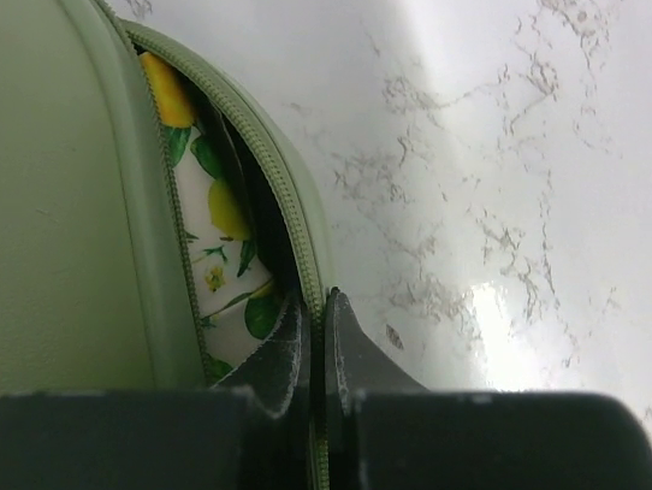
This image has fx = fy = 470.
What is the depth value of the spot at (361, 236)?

242mm

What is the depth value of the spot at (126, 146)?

117mm

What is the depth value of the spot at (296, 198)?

128mm

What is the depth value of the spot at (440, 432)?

33mm

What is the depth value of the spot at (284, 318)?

119mm

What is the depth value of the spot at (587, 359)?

223mm

